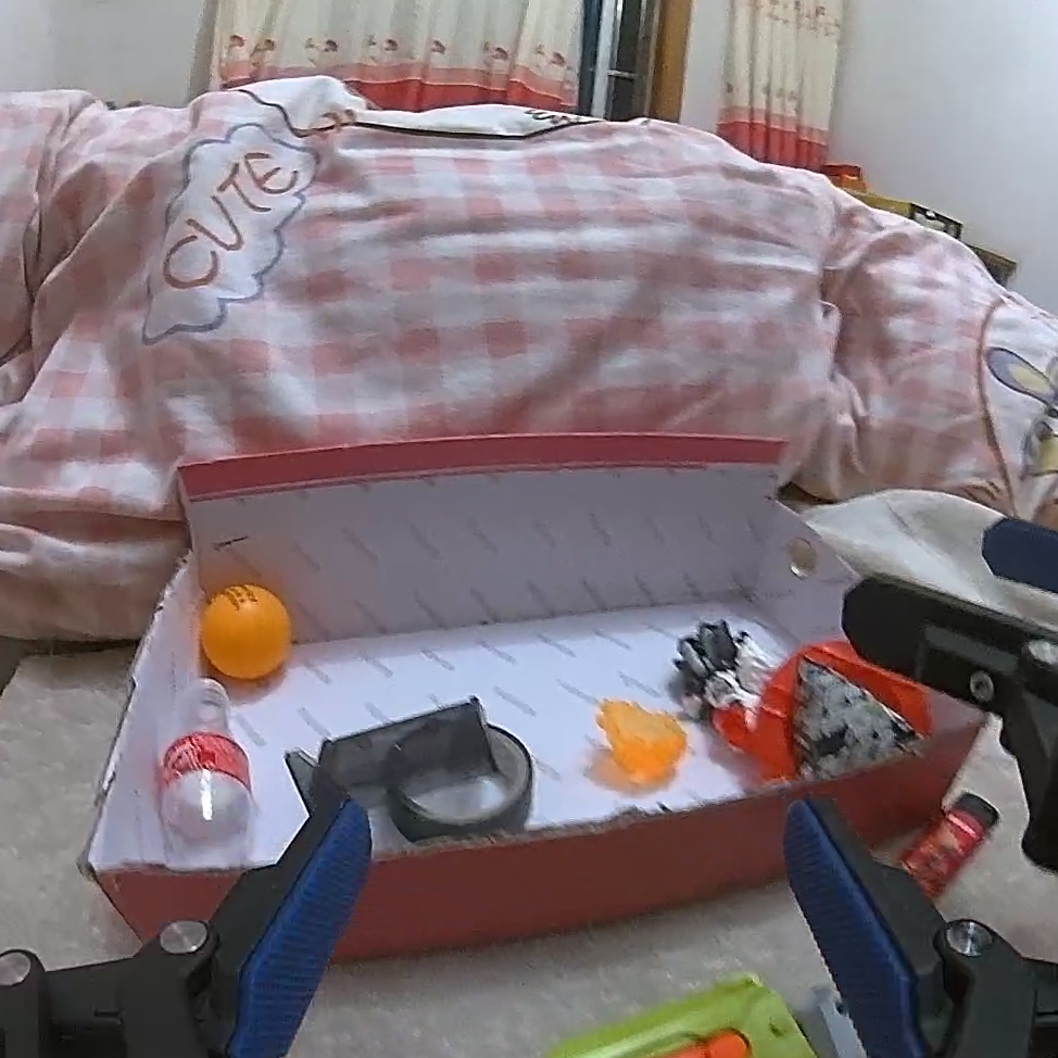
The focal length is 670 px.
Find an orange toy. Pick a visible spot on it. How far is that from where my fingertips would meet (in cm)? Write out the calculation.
Where the fingertips would meet: pixel (572, 797), depth ≈ 13.1 cm
Orange toy: pixel (642, 740), depth ≈ 22.9 cm
Forward = object depth - fingertip depth = 22.9 - 13.1 = 9.8 cm
Right of the fingertips ≈ 2.4 cm
Down from the fingertips ≈ 0.6 cm
Straight-line distance = sqrt(forward^2 + right^2 + down^2) = sqrt(9.8^2 + 2.4^2 + 0.6^2) = 10.1 cm
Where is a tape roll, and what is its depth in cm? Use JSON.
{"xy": [452, 781], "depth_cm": 20.0}
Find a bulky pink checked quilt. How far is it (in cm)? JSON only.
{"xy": [506, 276], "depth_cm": 26.7}
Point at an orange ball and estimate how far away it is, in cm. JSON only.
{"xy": [246, 631], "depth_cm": 24.5}
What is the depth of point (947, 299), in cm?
43.2
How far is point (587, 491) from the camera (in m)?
0.289
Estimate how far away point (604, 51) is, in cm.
195.6
